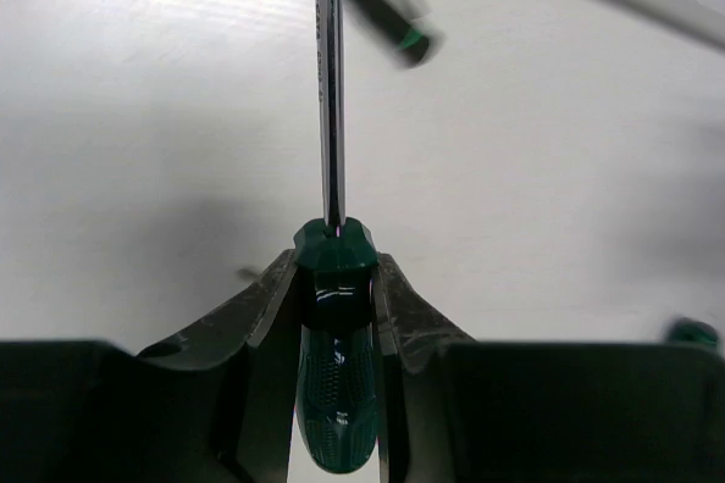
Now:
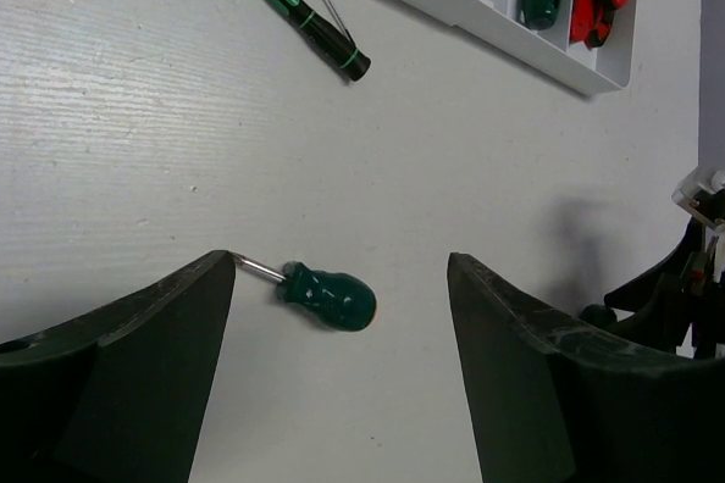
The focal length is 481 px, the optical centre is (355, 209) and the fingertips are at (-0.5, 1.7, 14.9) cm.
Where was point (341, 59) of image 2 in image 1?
[397, 37]
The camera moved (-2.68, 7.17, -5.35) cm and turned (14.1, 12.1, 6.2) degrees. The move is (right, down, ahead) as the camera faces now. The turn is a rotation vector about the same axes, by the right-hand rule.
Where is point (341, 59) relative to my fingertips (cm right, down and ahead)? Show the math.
Match in image 1: (397, 37)
Lens distortion: small
Without the rotation = (397, 37) rotated by (-14.1, -12.1, -6.2) degrees = (283, 164)
Shift in y = 164 - 59 = 105 px
Pixels from centre = 164 - 209 = -45 px
Depth = (focal length * move down - pixels from centre * move ahead) / shift = (481 * 7.17 - (-45) * (-5.35)) / 105 = (3448.77 - 240.75) / 105 = 3208.02 / 105 = 30.6 cm
Right of the camera = (x - centre x) * depth / focal length = (341 - 355) * 30.6 / 481 = -0.9 cm
Down from the camera = (y - centre y) * depth / focal length = (59 - 209) * 30.6 / 481 = -9.5 cm
Offset = (right, down, depth) - fingertips = (-0.9, -9.5, 30.6) - (-0.5, 1.7, 14.9) = (-0.4, -11.2, 15.7) cm
Is that point where the fingertips would close? no
